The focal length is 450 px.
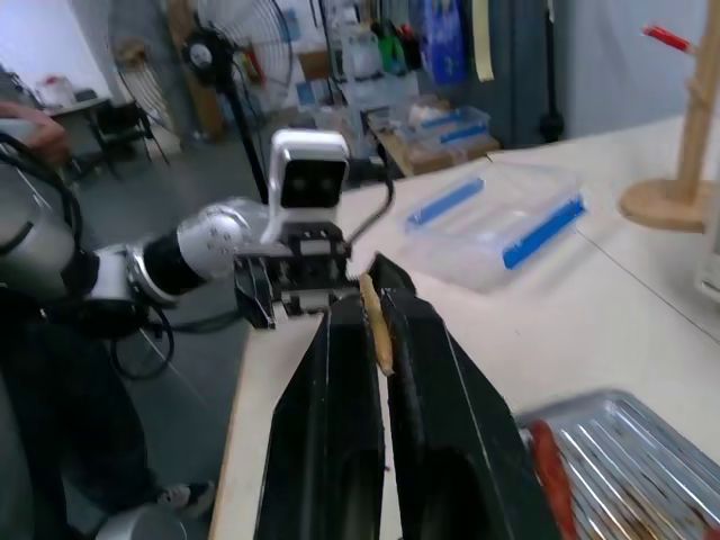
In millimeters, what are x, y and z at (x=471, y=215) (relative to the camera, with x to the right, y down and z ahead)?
(155, -72, 581)

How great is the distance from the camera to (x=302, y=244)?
0.29 m

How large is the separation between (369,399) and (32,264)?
0.36 m

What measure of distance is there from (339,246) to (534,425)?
0.17 metres

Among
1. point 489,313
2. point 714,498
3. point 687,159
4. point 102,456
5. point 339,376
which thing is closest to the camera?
point 339,376

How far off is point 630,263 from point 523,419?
23.9 cm

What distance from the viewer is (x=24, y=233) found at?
315 millimetres

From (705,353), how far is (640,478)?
0.14 metres

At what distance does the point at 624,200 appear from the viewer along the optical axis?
53.2 centimetres

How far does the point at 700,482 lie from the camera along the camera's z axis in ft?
0.81

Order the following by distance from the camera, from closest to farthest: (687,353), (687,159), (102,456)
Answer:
(687,353)
(687,159)
(102,456)

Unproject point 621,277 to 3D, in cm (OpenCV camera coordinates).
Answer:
(26.2, 0.7, 42.9)

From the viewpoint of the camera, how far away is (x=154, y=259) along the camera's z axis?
377 millimetres

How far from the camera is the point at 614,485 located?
0.26 metres

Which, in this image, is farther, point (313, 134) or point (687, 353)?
point (687, 353)

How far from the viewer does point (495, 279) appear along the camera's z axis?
456 millimetres

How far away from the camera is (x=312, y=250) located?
29.4 cm

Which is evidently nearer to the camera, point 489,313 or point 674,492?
point 674,492

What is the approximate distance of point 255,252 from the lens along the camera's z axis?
288mm

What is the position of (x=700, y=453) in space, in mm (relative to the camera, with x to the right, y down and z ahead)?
(207, 110, 261)

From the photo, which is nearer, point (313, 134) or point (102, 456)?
point (313, 134)

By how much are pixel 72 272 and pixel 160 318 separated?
100 millimetres
